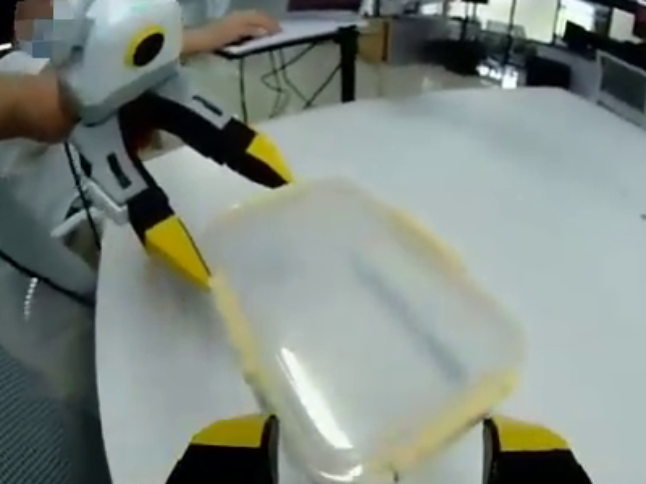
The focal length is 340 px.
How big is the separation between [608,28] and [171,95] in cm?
469.7

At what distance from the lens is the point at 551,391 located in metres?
0.162

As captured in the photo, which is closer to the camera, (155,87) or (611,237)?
(155,87)

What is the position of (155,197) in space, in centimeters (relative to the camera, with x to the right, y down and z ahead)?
(-9.4, -2.6, 17.5)

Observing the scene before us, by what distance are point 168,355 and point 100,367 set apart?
6.5 cm

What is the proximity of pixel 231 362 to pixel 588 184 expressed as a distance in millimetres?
457

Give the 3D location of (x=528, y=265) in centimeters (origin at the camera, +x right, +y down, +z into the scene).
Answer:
(17.0, 1.7, 24.7)

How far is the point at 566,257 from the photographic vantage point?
0.816ft

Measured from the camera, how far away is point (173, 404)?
18.6 centimetres

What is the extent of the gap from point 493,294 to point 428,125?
350mm

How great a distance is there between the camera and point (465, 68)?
3996mm

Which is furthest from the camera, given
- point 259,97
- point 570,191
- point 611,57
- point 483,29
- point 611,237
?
point 483,29

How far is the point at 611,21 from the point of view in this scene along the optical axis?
227.3 centimetres

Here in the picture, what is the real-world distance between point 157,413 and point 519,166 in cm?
45.9

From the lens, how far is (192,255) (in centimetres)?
17.7

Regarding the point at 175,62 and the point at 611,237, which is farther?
the point at 611,237

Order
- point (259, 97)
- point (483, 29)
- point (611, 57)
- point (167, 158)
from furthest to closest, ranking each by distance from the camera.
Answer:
point (483, 29) > point (611, 57) > point (259, 97) > point (167, 158)

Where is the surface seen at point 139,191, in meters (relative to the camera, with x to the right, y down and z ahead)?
(-0.103, -0.030, 0.171)

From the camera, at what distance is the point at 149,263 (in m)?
0.295

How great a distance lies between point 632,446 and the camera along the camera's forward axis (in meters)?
0.116

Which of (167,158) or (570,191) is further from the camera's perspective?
(167,158)

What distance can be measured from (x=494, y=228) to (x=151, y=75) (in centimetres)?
30.2

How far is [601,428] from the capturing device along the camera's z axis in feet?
0.435
